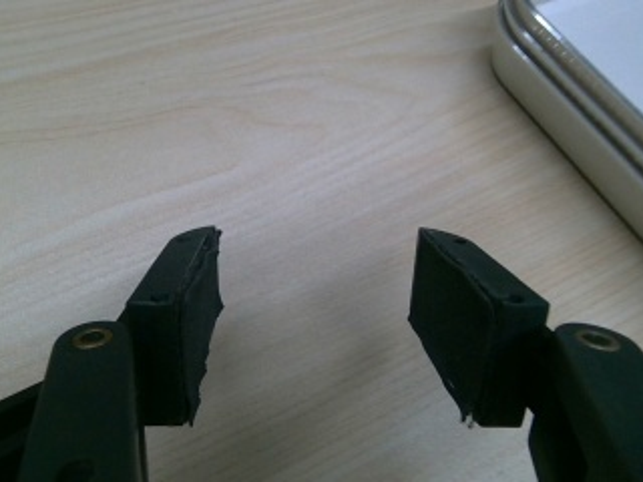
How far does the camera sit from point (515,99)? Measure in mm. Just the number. 171
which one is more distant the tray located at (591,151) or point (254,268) tray located at (591,151)
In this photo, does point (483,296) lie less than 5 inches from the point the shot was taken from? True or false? true
